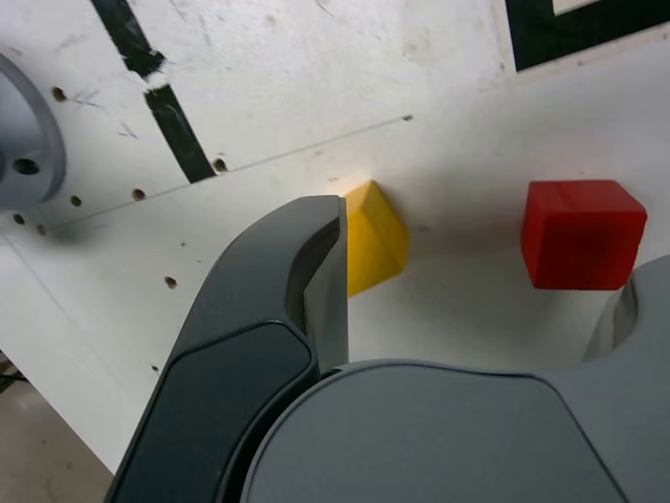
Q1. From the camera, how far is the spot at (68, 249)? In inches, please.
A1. 11.9

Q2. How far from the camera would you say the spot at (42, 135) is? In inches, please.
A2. 9.6

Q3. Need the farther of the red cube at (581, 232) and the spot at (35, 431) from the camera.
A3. spot at (35, 431)

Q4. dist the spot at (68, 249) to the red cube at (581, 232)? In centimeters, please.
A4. 33.1

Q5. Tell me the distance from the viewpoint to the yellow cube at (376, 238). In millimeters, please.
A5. 199

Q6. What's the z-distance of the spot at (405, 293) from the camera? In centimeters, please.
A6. 25.6

